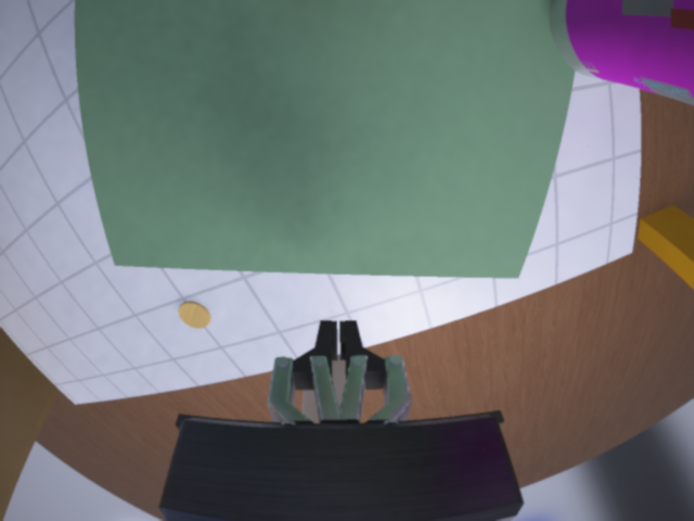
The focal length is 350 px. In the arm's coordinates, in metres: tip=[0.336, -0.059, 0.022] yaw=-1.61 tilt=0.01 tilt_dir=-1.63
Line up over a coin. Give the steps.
Coin: at (194, 315)
Spot straight below the gripper: (337, 275)
Error right in the image ≈ -0.096 m
Error up in the image ≈ -0.031 m
Image right, in the arm's axes = (cos(yaw), sin(yaw)) = (cos(-1.61), sin(-1.61)) = (-0.039, -0.999)
Image up, in the arm's axes = (-sin(yaw), cos(yaw)) = (0.999, -0.039)
Move = error right * image right + error up * image up = -0.096 * (-0.039, -0.999) + (-0.031) * (0.999, -0.039) = (-0.027, 0.097) m
New position = tip + move = (0.336, -0.059) + (-0.027, 0.097) = (0.309, 0.038) m
Length of the move = sqrt((-0.027)^2 + 0.097^2) = 0.101 m
Lined up before moving (within 0.02 m)? 0.101 >= 0.02, so no
